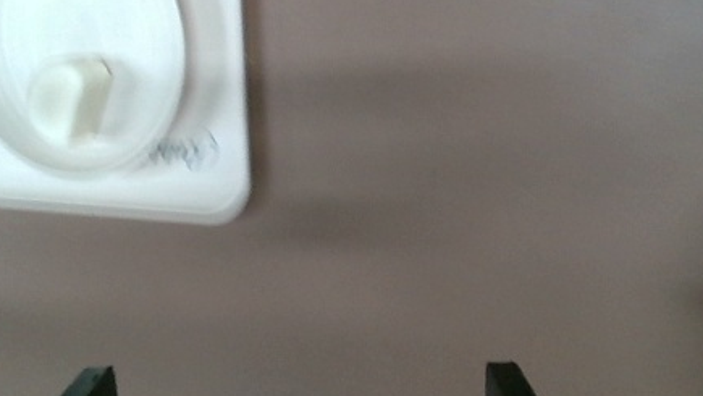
The distance separating the plate seen at [65, 0] from the fingertips is sixteen inches.
